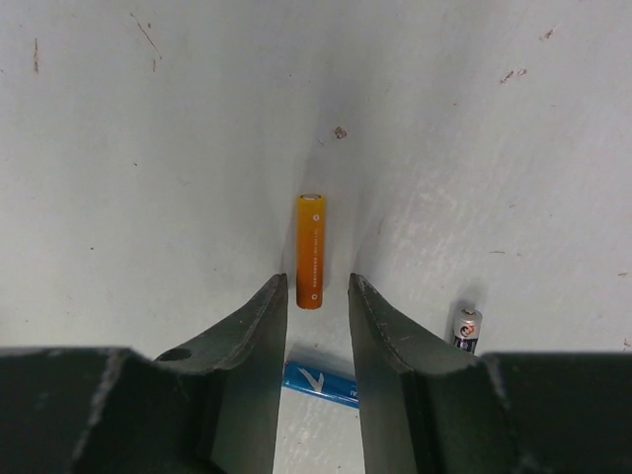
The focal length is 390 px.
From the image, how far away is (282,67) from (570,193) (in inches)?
4.30

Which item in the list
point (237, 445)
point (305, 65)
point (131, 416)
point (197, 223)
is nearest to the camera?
point (131, 416)

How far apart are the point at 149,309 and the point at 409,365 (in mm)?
127

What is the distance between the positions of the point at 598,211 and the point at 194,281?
0.154 meters

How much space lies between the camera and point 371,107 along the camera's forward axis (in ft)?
0.423

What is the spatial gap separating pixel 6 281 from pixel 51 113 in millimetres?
76

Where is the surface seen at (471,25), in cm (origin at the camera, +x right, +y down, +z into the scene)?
(4.7, -6.7, 11.9)

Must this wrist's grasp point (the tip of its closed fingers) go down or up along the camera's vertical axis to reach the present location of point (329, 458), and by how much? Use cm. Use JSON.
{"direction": "down", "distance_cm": 8.9}

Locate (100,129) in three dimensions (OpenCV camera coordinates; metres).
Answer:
(-0.078, -0.039, 0.135)

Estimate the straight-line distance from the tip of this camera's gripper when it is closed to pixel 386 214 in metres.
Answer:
0.037

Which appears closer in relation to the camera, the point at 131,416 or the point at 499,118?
the point at 131,416

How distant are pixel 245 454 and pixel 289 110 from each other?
0.102 meters

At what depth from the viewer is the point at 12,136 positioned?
0.137 m

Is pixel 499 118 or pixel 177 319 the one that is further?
pixel 177 319

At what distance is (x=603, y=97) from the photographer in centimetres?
12.5

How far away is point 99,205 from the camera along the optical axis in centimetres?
14.5

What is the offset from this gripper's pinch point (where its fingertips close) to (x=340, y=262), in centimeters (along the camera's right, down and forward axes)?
(0.9, -0.8, -0.1)

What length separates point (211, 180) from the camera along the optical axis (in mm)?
140

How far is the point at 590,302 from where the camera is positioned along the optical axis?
0.150 metres

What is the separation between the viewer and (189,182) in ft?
0.460

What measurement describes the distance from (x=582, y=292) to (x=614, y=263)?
0.052 feet

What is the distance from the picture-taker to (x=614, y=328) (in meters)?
0.154

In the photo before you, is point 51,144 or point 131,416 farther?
point 51,144

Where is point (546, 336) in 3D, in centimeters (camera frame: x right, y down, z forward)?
(9.2, 4.0, 15.6)

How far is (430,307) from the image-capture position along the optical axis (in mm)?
154

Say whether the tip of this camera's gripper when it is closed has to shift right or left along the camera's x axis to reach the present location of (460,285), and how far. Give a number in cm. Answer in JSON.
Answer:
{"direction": "right", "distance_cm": 5.6}

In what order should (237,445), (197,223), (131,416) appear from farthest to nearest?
(197,223) > (237,445) > (131,416)
